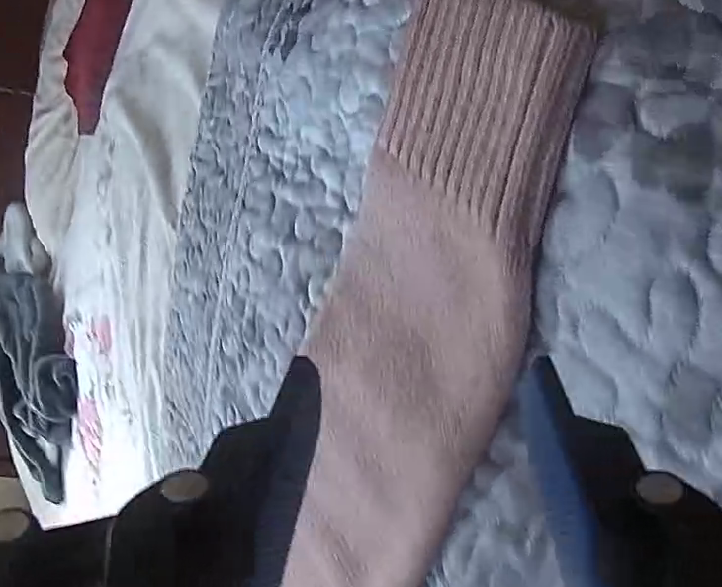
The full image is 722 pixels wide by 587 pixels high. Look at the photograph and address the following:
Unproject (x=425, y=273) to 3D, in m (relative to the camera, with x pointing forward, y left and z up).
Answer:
(0.231, -0.025, 0.007)

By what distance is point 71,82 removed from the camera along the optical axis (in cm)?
108.9

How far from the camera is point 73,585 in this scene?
7.1 cm

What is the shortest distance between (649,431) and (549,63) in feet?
0.37

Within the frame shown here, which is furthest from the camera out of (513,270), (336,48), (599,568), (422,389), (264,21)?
(264,21)

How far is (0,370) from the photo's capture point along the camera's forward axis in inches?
53.34

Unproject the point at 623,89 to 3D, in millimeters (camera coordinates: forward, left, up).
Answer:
(149, -72, 55)

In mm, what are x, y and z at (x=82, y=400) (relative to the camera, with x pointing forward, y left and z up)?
(1077, 538, -215)

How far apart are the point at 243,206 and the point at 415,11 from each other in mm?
193

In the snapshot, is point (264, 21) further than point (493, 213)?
Yes

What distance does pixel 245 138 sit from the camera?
39.9 centimetres

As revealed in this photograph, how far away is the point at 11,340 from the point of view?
4.333 ft

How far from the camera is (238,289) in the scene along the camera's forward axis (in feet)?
1.26

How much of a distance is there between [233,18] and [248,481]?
42.8 centimetres

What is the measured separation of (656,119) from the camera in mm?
140

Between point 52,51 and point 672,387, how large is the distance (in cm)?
145.6

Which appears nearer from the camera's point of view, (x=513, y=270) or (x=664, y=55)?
(x=664, y=55)

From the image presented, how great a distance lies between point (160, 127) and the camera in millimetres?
642

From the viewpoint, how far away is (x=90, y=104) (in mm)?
1044

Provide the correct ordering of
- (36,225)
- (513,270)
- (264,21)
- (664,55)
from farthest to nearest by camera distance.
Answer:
(36,225)
(264,21)
(513,270)
(664,55)

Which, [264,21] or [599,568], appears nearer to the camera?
[599,568]

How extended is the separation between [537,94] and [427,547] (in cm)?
17.7

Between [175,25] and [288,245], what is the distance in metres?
0.44
